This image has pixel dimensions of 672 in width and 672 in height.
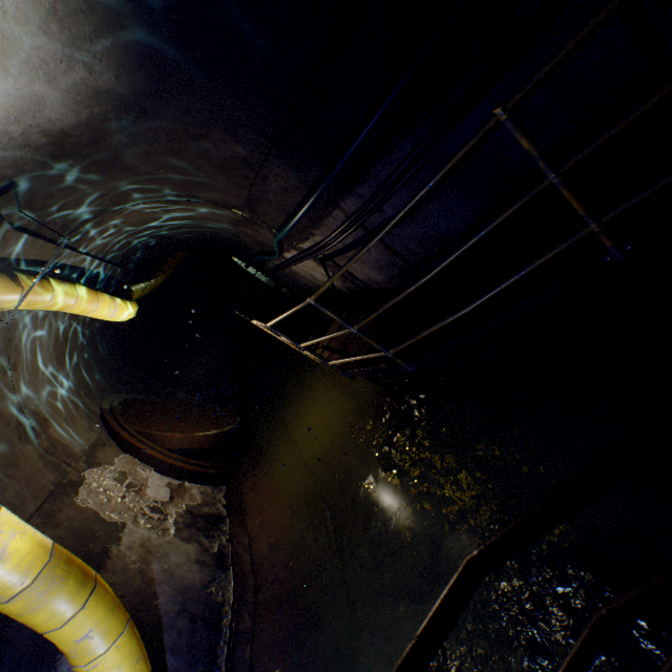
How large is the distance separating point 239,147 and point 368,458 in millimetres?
4163

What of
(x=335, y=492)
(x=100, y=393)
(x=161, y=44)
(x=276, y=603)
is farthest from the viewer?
(x=100, y=393)

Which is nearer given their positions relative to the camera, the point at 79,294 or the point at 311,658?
the point at 311,658

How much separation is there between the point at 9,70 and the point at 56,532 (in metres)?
4.24

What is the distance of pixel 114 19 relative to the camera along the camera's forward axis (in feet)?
7.25

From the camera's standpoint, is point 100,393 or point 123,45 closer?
point 123,45

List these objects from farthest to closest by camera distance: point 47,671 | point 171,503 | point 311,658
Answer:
point 171,503 > point 311,658 > point 47,671

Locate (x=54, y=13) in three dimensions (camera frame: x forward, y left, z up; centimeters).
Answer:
(204, 171, 196)

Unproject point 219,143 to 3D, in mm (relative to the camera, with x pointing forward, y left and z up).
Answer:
(3357, 1159, 1925)

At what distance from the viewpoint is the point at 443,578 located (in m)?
3.00

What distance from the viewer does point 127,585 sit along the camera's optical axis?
3.73 meters

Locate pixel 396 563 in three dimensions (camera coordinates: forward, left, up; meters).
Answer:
(3.48, -0.63, -2.36)

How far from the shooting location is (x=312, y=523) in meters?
4.79

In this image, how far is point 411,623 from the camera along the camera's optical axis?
303 centimetres

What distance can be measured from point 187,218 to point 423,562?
6.07 m

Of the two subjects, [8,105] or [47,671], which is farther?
[47,671]

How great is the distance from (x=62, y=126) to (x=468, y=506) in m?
4.81

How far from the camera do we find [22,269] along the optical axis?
3.52 meters

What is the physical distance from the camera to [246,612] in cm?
420

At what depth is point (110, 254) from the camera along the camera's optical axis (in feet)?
20.3

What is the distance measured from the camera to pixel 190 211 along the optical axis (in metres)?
5.40

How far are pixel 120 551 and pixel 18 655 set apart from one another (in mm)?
1140

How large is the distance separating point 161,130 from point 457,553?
15.5ft
